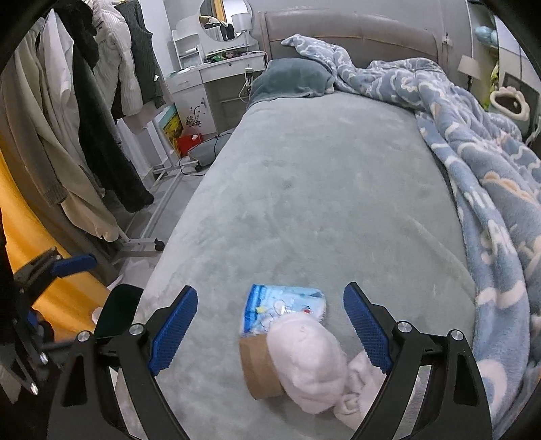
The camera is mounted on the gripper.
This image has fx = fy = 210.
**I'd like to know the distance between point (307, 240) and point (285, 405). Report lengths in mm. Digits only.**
181

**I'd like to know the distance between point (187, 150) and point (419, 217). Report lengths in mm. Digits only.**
1617

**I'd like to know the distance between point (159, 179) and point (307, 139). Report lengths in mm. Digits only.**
1193

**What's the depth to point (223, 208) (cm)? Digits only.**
31.3

